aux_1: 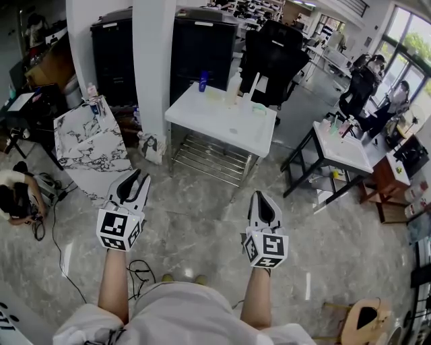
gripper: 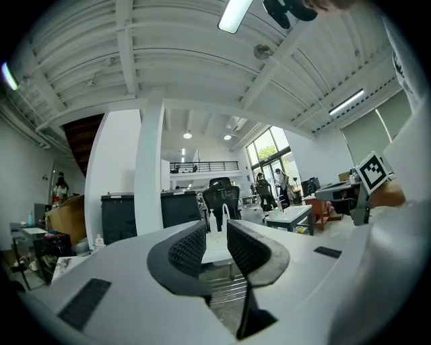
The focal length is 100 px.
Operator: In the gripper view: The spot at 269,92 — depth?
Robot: 160 centimetres
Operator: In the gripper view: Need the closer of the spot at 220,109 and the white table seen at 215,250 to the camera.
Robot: the white table seen at 215,250
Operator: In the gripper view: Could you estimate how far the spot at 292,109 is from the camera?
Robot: 208 centimetres
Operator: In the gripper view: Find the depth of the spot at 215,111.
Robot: 170 centimetres
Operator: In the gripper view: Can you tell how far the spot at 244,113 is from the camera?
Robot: 185 centimetres
